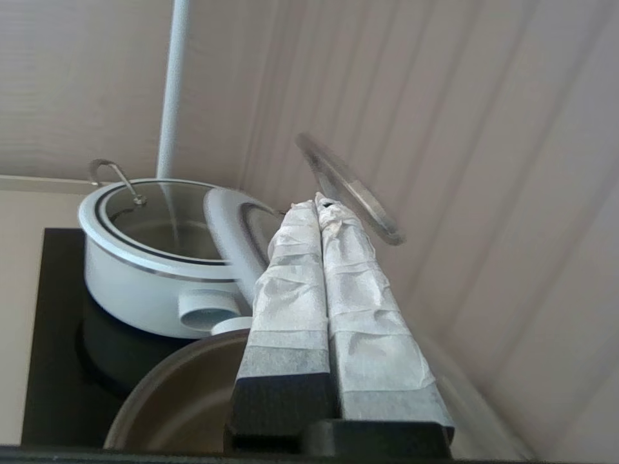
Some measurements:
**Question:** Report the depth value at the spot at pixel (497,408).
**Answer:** About 452 mm

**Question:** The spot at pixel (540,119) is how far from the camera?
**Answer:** About 423 mm

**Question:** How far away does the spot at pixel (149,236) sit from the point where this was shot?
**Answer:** About 698 mm

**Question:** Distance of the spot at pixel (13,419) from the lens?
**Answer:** About 406 mm

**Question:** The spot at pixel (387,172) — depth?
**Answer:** About 615 mm

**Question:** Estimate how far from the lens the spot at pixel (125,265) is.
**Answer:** About 526 mm

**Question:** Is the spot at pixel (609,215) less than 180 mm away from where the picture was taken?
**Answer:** No

